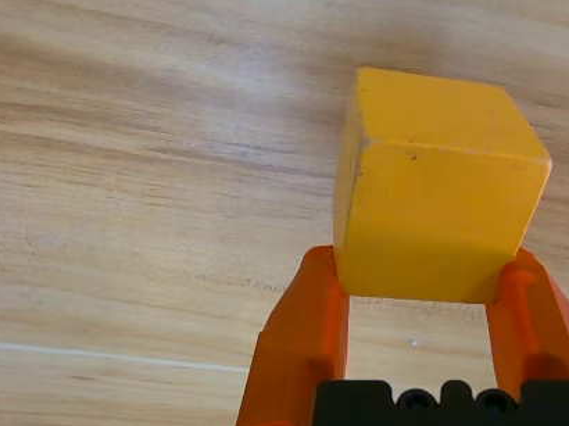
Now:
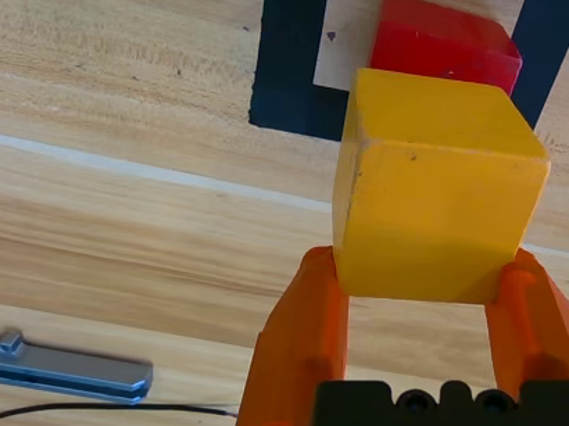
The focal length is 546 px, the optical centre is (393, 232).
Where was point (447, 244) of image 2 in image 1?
moved
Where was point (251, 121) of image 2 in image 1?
out of view
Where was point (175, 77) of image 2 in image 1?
out of view
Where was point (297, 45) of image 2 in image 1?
out of view
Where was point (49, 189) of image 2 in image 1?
out of view
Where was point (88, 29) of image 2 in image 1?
out of view
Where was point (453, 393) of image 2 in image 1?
on the gripper
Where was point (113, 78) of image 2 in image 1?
out of view
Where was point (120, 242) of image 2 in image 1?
out of view
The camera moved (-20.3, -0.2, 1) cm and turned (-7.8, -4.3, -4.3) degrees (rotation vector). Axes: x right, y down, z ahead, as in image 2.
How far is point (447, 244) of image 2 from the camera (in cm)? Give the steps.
In image 1: it moved, so can't triangulate
Depth ≈ 11.6 cm
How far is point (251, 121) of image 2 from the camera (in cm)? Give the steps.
In image 1: out of view, so can't triangulate
Depth ≈ 19.9 cm
